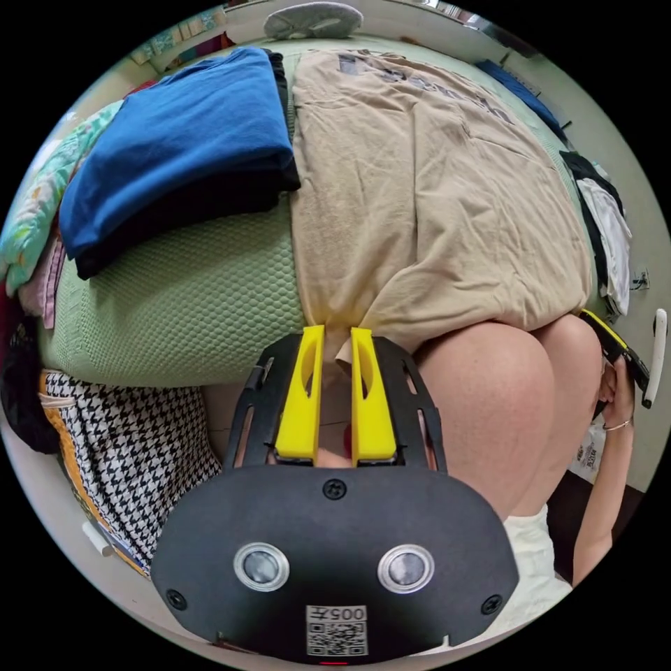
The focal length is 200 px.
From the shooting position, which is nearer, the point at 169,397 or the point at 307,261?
the point at 307,261

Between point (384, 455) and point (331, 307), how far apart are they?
116 millimetres

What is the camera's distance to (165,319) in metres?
0.15

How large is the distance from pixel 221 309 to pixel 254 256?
2.15 inches

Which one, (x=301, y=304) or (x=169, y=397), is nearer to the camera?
(x=301, y=304)

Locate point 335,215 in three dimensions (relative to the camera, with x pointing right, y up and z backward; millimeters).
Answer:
(-1, 106, -148)

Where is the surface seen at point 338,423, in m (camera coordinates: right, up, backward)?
(0.006, -0.287, -0.636)

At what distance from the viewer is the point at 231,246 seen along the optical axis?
5.87 inches

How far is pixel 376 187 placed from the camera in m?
0.15

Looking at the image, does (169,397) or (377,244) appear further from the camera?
(169,397)

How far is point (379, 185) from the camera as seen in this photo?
150 mm

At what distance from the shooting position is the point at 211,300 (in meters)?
0.15

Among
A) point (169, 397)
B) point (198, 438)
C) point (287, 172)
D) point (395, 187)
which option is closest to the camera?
point (287, 172)

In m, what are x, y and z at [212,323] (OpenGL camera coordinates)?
(-0.113, 0.015, -0.157)

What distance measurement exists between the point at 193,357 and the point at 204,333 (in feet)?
0.11

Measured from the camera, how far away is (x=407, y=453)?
6.1 cm

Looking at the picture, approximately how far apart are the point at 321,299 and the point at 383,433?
0.373ft

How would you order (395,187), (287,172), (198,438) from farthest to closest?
(198,438), (395,187), (287,172)

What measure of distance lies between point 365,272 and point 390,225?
1.92 inches

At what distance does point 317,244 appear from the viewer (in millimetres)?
151

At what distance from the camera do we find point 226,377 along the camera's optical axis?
195 millimetres

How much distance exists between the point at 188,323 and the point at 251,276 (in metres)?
0.08

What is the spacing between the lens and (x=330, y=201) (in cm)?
14.7
